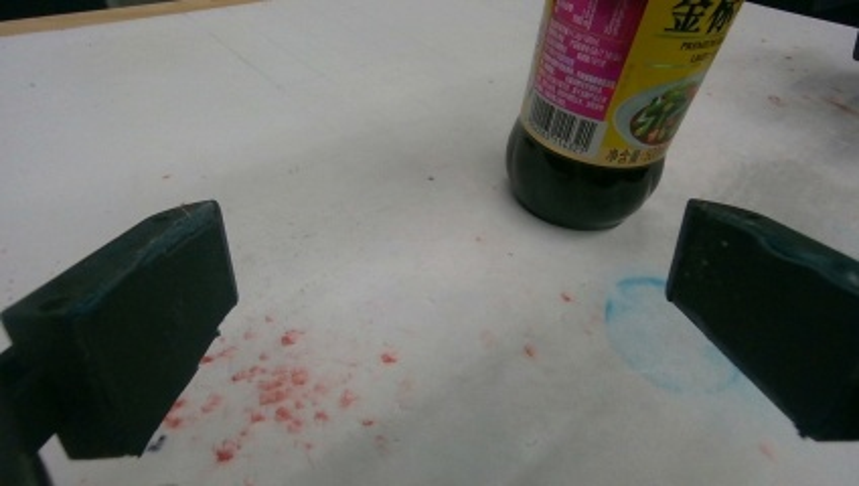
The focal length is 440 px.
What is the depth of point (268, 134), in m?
0.22
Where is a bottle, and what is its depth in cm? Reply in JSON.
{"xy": [625, 53], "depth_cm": 14.0}
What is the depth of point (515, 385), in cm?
13.5
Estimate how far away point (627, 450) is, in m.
0.12
